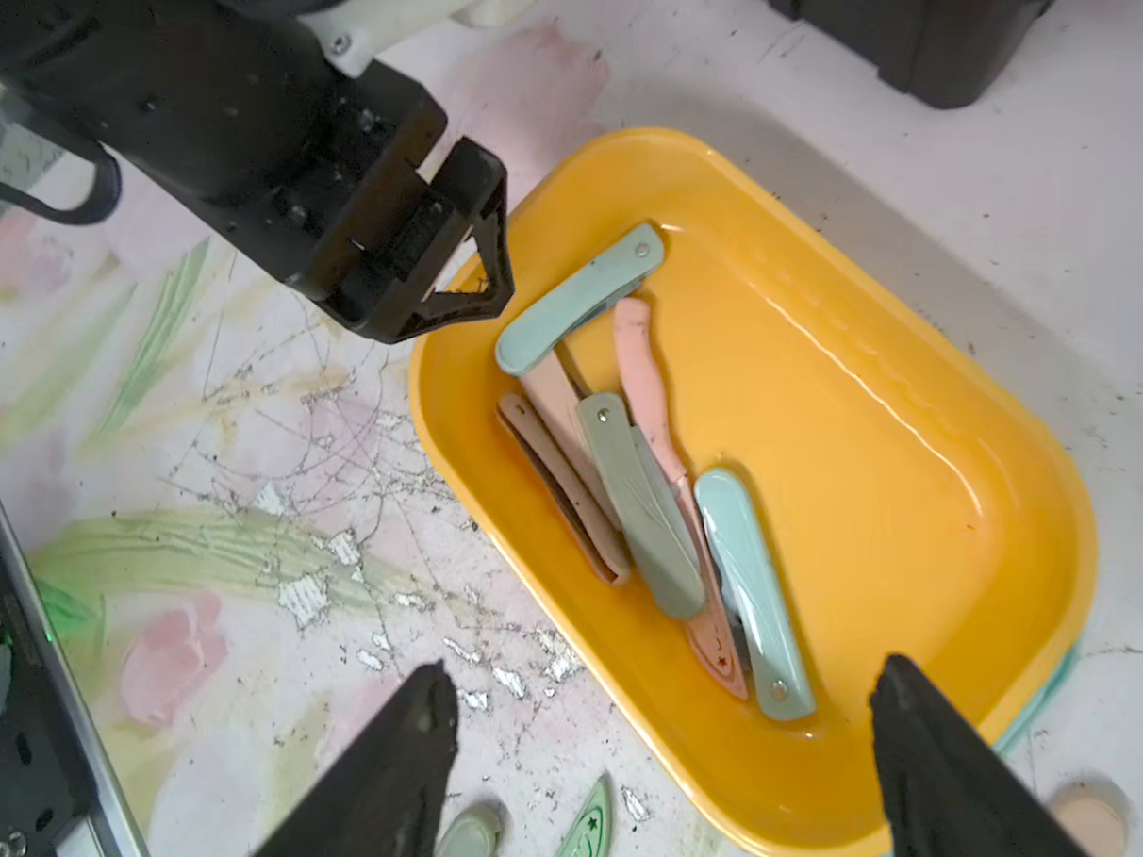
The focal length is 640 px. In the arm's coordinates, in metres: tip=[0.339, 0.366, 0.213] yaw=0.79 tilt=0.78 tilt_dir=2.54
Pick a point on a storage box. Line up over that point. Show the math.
Storage box: pixel (883, 411)
Going straight down, the gripper lands at: (731, 609)
Gap right in the picture ~ 0.069 m
Gap up in the picture ~ 0.077 m
Picture right, in the arm's axes = (cos(yaw), sin(yaw)) = (cos(0.79), sin(0.79)) = (0.704, 0.710)
Picture up, in the arm's axes = (-sin(yaw), cos(yaw)) = (-0.710, 0.704)
Move = gap right * picture right + gap up * picture up = 0.069 * (0.704, 0.710) + 0.077 * (-0.710, 0.704) = (-0.006, 0.103) m
New position = tip + move = (0.339, 0.366) + (-0.006, 0.103) = (0.333, 0.469) m
Length of the move = sqrt((-0.006)**2 + 0.103**2) = 0.103 m
Lined up before moving (within 0.02 m)? 0.103 >= 0.02, so no
